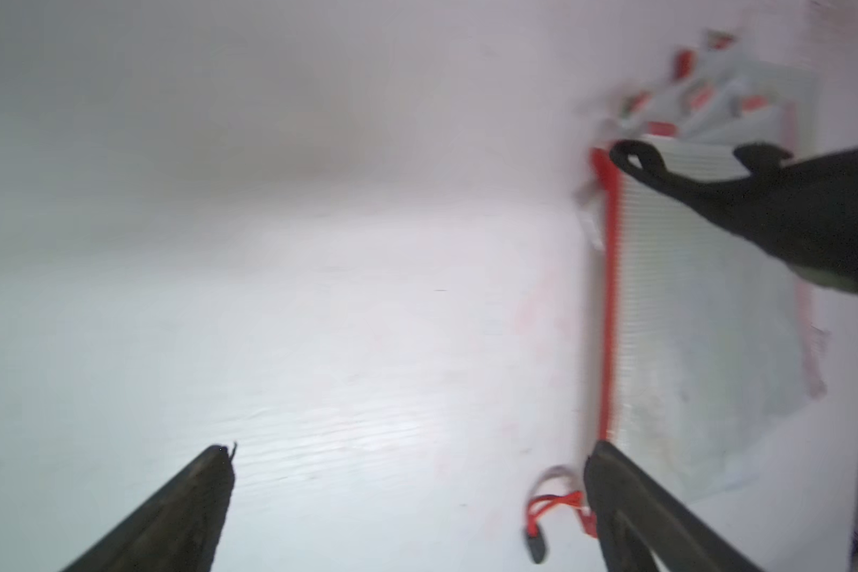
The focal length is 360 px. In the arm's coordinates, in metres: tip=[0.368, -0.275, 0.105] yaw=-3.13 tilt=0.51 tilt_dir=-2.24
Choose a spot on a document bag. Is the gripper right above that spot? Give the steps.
Document bag: pixel (681, 303)
Going straight down, the gripper lands at: (349, 348)
Offset right in the image ≈ 0.243 m
Offset up in the image ≈ 0.007 m
Image right, in the arm's axes = (cos(yaw), sin(yaw)) = (cos(-3.13), sin(-3.13)) = (-1.000, -0.012)
Image up, in the arm's axes = (-sin(yaw), cos(yaw)) = (0.012, -1.000)
Move = offset right · image right + offset up · image up = 0.243 · (-1.000, -0.012) + 0.007 · (0.012, -1.000) = (-0.243, -0.010) m
Target = tip + move = (0.368, -0.275) + (-0.243, -0.010) = (0.125, -0.285) m
Distance to move = √((-0.243)² + (-0.010)²) = 0.243 m
Lined up (within 0.02 m)? 0.243 ≥ 0.02, so no
